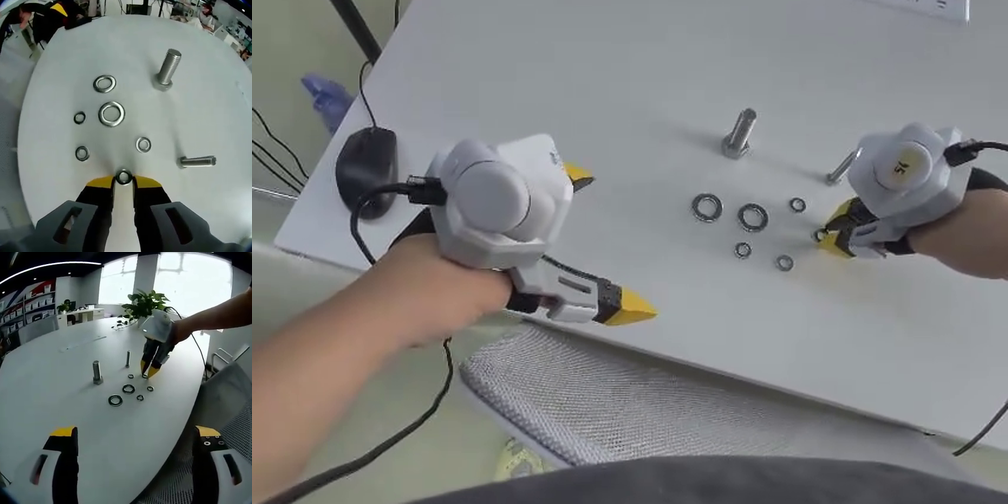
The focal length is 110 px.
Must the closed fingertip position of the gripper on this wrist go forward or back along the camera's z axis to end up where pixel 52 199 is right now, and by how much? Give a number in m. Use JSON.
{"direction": "back", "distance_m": 0.022}

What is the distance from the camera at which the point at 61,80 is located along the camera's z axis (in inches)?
6.47

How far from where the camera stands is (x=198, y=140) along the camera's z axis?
0.451 feet

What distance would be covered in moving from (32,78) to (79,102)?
0.165 m

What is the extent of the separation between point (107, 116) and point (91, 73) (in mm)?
89

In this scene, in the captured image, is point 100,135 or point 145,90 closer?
point 100,135

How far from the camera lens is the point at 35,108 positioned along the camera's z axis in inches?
5.73

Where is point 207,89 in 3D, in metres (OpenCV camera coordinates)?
(0.165, -0.075, 0.172)

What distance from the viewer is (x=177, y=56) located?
103 millimetres

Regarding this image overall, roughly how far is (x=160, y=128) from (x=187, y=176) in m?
0.076

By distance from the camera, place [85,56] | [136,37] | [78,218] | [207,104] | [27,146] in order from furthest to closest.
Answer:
[136,37] > [85,56] > [207,104] > [27,146] > [78,218]

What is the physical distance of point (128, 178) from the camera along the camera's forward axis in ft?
0.393

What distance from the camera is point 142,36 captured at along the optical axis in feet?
0.730

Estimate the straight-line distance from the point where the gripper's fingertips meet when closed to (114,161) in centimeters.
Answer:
2.4

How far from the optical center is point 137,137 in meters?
0.137

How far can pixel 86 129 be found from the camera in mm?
137

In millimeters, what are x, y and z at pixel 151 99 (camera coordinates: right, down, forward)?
(36, -38, 155)

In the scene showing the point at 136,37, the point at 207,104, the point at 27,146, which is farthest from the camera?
the point at 136,37

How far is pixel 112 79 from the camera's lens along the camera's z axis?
0.537 feet

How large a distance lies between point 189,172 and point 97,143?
12.7 centimetres

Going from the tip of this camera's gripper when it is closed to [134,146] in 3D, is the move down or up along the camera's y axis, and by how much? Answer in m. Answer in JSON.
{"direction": "up", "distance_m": 0.040}

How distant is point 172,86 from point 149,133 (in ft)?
0.306

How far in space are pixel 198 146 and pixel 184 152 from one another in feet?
0.087

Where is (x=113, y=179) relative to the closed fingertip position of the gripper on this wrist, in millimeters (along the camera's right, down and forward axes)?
(-7, -16, -32)

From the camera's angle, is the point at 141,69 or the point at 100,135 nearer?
the point at 100,135

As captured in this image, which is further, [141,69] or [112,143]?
[141,69]

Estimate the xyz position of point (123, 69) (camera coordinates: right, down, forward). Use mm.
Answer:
(-4, -96, 173)
